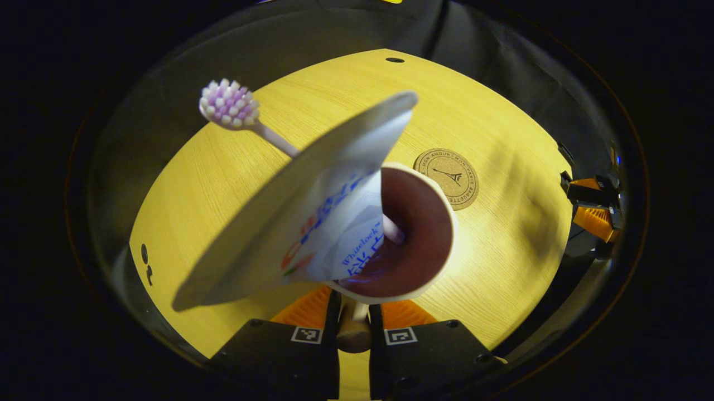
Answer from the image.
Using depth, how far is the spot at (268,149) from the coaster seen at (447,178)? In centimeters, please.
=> 23.3 centimeters.
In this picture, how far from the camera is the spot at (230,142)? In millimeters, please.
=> 217 millimeters.
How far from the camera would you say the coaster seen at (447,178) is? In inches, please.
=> 7.7 inches.
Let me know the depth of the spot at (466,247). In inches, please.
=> 6.6 inches.
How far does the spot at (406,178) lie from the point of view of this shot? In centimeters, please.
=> 9.1 centimeters.
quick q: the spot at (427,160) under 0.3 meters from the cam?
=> Yes.
